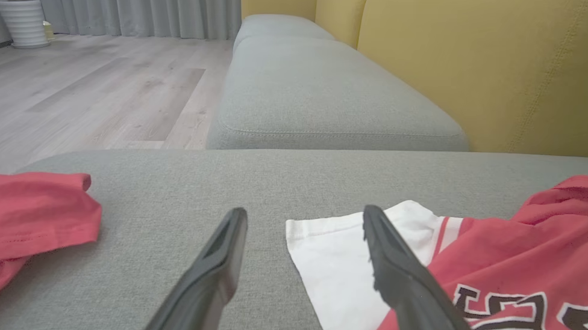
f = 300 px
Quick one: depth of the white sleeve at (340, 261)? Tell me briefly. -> In this image, the depth of the white sleeve at (340, 261) is roughly 0.223 m.
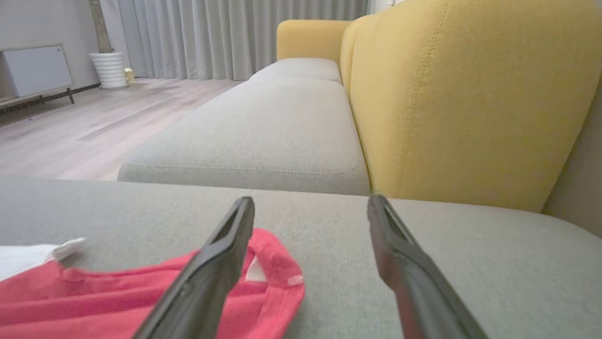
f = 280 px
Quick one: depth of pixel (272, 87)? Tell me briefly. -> In this image, the depth of pixel (272, 87) is roughly 1.170 m.
